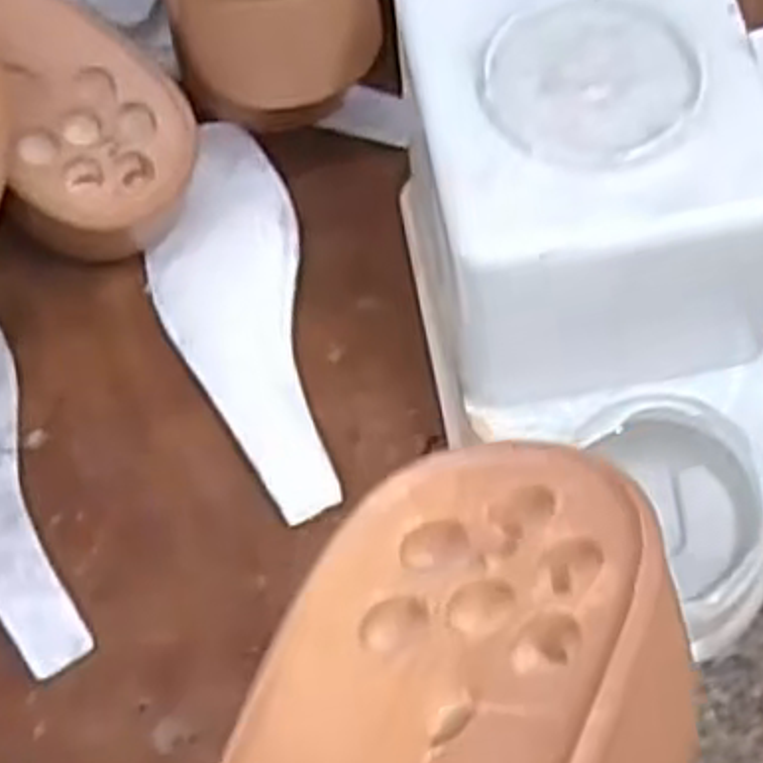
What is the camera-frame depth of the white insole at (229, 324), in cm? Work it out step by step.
Edge pixels: (224, 122), (287, 525)
Real span across the line of sight ≈ 14.5 cm
Span in the image = √((287 − 224)² + (525 − 122)²) = 408 px
Focal length ≈ 1280 px
Distance = focal length × real span ÷ span in the image = 1280 × 14.5 ÷ 408 = 45.5 cm
